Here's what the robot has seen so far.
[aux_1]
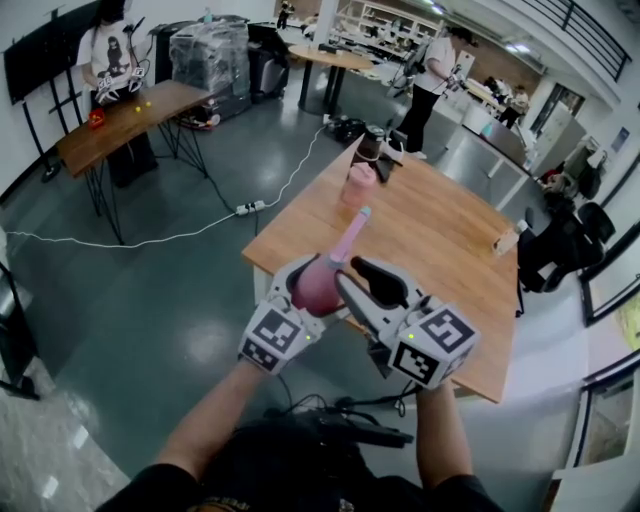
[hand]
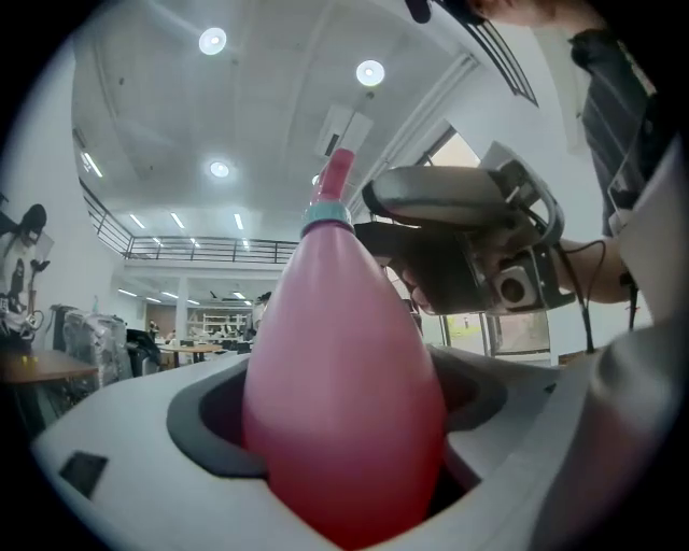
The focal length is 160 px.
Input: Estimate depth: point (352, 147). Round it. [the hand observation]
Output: roughly 1.9 m
